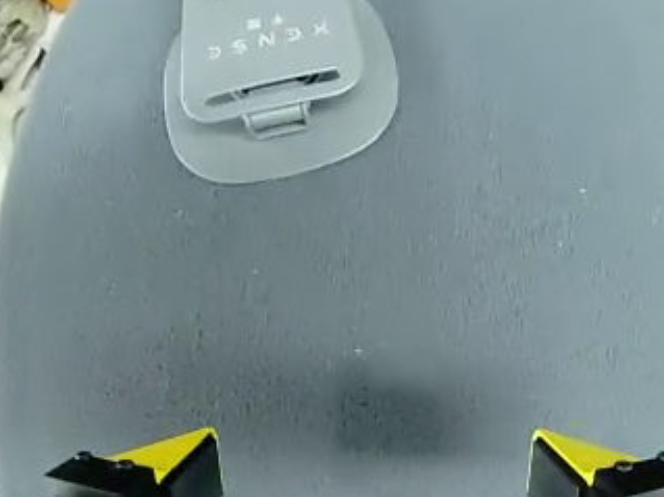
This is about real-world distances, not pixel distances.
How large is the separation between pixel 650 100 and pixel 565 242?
7.9 centimetres

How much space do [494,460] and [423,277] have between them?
64mm

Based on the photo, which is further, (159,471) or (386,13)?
(386,13)

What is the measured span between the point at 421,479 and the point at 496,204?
0.091 m

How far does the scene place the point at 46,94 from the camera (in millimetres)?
155

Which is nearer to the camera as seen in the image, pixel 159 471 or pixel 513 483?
pixel 159 471

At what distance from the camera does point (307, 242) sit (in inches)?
5.37

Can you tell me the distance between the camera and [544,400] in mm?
123

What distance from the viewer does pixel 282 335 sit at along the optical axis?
0.132m

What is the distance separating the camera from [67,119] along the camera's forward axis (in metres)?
0.151

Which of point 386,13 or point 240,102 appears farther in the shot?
point 386,13

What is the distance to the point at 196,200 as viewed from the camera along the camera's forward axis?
5.56 inches

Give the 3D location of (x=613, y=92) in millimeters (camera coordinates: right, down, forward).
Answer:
(107, -64, 138)

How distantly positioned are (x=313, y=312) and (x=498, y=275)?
5.9cm

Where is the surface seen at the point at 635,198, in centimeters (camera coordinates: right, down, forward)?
(10.9, -2.0, 13.1)

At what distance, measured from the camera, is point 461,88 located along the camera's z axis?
0.465 ft

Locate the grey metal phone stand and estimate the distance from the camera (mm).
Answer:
(277, 75), 128 mm

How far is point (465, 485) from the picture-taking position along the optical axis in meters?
0.120
